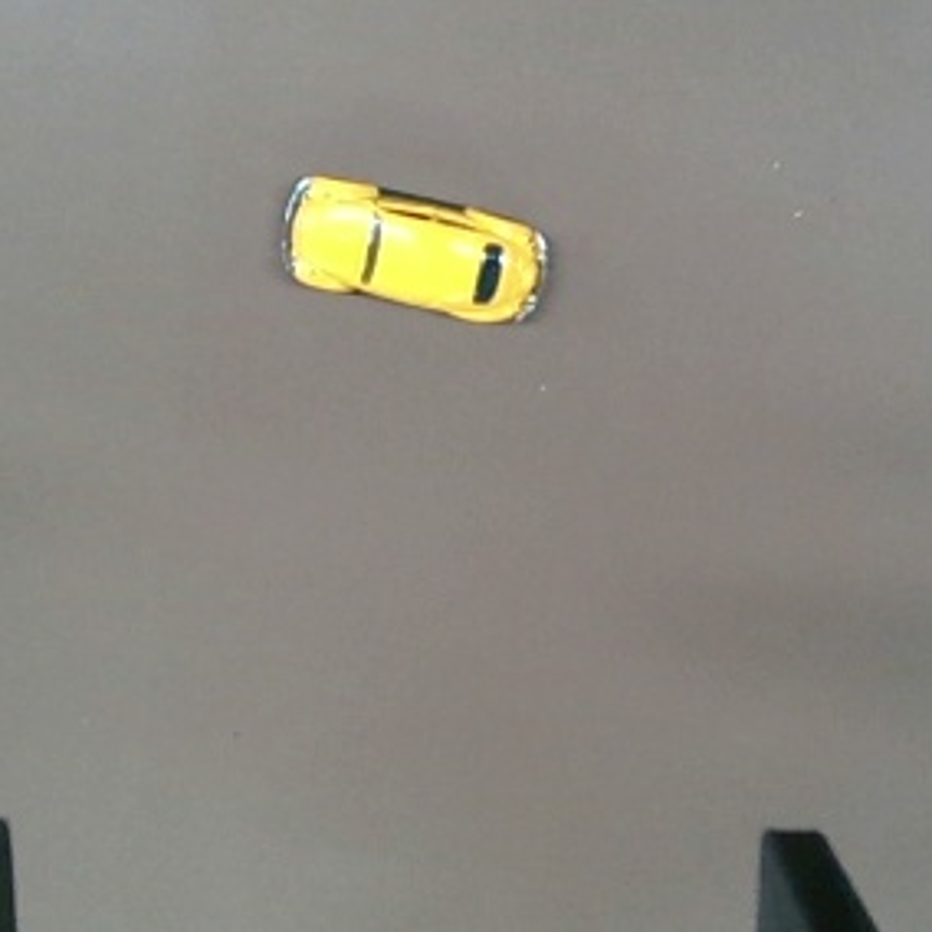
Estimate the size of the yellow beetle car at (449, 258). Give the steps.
Physical size ≈ 11.1 cm
Endpoints: (286, 224), (543, 278)
Apparent size = √((543 − 286)² + (278 − 224)²) = 263 px
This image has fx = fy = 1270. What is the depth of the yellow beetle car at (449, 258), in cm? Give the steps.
Distance from the camera = focal length × physical size ÷ apparent size = 1270 × 11.1 ÷ 263 = 53.6 cm
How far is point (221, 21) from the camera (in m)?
0.539
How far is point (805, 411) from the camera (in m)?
0.569
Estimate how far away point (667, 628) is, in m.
0.596
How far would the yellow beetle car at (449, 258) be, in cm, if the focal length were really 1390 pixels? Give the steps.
Distance from the camera = focal length × physical size ÷ apparent size = 1390 × 11.1 ÷ 263 = 58.7 cm
